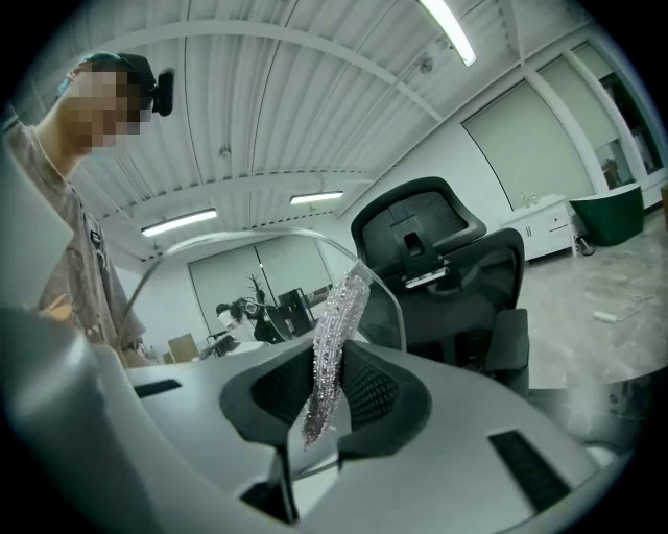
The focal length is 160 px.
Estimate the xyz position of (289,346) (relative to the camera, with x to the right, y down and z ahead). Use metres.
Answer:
(-0.026, 0.050, 0.087)

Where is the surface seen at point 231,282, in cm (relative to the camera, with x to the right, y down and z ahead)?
(-247.8, 44.9, 344.6)

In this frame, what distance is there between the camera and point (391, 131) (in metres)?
2.182

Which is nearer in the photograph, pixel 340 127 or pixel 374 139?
pixel 340 127

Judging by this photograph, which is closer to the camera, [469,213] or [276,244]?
[469,213]

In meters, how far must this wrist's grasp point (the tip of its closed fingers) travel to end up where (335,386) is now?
0.037

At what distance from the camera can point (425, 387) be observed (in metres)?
0.046

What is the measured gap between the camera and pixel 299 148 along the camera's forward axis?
1969 mm

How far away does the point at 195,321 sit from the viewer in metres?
2.814

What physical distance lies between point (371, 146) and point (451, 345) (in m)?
3.202

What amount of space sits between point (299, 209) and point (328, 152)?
185.5 cm

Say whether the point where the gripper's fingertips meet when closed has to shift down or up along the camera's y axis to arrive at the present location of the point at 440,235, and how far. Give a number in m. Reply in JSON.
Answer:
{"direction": "up", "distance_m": 0.116}

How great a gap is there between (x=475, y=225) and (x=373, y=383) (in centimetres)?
38.2

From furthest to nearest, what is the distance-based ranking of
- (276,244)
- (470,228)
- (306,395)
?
(276,244)
(470,228)
(306,395)

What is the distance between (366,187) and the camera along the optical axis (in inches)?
144.28

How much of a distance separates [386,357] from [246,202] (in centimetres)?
336.1

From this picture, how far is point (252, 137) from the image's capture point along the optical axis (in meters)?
1.440

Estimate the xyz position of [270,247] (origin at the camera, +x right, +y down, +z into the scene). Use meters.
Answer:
(-1.672, -0.434, 4.075)

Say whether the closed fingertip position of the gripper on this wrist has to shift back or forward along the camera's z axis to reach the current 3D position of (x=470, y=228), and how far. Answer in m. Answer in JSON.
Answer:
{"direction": "forward", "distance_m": 0.165}

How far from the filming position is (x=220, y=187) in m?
1.898

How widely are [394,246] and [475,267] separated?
19.3 cm

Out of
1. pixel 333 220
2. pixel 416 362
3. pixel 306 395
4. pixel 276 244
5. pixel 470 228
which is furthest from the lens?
pixel 333 220

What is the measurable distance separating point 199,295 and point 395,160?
535.9cm

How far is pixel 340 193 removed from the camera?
123.95 inches

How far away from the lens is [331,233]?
4.816 meters

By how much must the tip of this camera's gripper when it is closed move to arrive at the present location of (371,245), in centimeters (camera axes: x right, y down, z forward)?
(10.8, -10.1, 30.2)

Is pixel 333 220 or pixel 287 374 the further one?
pixel 333 220
